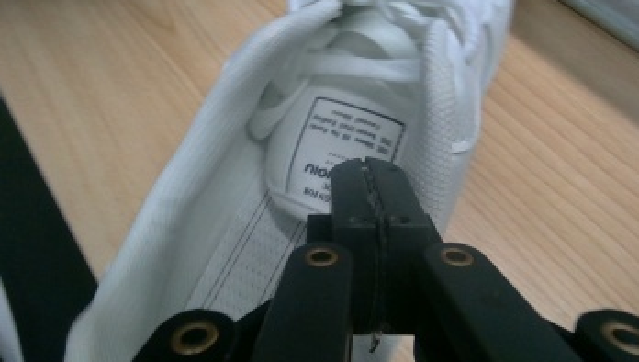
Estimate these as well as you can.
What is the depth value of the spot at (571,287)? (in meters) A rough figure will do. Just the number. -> 0.17
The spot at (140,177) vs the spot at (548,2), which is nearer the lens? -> spot at (140,177)
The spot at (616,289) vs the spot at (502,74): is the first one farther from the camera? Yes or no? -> no
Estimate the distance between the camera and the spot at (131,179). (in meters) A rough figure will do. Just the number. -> 0.20
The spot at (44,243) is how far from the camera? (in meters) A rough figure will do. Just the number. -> 0.24
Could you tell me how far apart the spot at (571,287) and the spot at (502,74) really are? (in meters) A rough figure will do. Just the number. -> 0.12
